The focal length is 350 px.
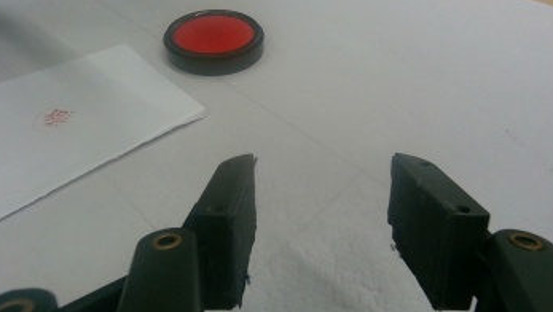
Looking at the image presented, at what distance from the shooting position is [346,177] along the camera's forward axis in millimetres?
173

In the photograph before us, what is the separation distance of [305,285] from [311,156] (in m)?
0.070

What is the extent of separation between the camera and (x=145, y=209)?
159mm

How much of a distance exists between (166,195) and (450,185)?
126 millimetres

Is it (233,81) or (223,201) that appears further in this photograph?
(233,81)

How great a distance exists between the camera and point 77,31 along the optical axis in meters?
0.268

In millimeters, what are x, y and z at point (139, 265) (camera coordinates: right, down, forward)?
(-24, 19, 62)

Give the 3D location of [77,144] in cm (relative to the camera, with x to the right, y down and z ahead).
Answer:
(-10.5, -0.6, 18.6)

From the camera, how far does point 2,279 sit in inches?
5.40

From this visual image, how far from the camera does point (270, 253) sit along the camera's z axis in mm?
145

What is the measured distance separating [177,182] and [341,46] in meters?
0.161

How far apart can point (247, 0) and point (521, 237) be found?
0.975 feet

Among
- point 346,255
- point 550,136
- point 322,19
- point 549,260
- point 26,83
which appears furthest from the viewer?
point 322,19

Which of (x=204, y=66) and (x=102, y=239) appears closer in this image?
(x=102, y=239)

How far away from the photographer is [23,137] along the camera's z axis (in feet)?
0.622

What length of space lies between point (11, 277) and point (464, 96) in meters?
0.253

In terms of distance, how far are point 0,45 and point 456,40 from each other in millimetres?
335

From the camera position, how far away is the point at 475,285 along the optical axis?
2.73 inches

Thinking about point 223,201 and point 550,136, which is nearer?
point 223,201

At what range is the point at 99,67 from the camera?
0.235m

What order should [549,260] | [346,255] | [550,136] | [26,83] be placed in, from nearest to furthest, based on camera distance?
[549,260] < [346,255] < [550,136] < [26,83]

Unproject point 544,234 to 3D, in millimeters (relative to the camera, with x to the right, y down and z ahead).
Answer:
(121, 36, 150)

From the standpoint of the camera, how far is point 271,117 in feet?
0.666
